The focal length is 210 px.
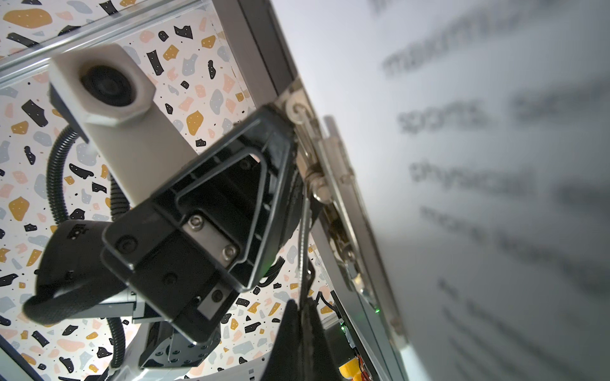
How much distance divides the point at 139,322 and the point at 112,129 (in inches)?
6.34

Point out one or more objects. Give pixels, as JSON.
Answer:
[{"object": "spine clip", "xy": [329, 184]}]

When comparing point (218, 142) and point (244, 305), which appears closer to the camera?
point (218, 142)

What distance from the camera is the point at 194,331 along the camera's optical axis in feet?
0.341

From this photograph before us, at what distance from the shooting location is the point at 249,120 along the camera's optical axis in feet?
0.230

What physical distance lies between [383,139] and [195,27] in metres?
0.708

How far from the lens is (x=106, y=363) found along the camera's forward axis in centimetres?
68.7

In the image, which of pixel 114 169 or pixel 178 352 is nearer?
pixel 114 169

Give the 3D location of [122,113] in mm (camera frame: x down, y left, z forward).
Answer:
(-37, 92, 111)

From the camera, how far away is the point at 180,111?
0.589 metres

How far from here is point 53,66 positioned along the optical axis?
9.6cm

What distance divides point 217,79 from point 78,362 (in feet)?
3.031

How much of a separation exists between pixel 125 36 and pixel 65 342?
0.851m

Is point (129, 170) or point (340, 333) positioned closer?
point (129, 170)

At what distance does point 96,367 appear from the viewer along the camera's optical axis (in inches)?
26.92

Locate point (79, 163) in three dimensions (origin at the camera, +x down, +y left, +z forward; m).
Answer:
(-0.064, 0.590, 0.570)

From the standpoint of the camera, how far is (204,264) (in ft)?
0.361

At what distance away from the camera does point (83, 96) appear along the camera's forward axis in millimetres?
101
